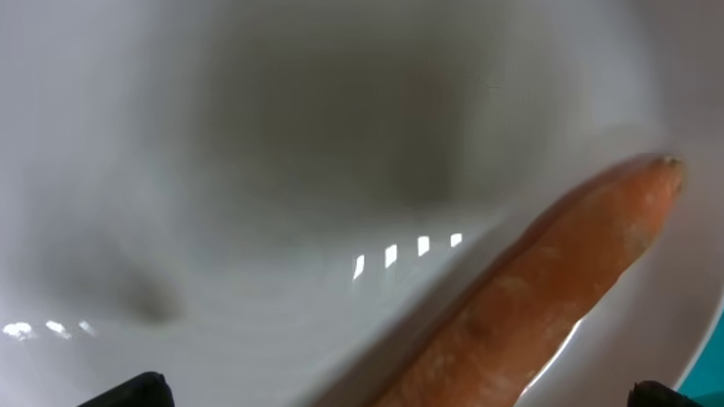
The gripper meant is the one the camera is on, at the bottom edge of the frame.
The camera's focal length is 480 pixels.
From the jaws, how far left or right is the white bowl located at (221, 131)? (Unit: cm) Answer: left by 3.4 cm
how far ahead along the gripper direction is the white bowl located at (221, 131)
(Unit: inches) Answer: 0.8 in
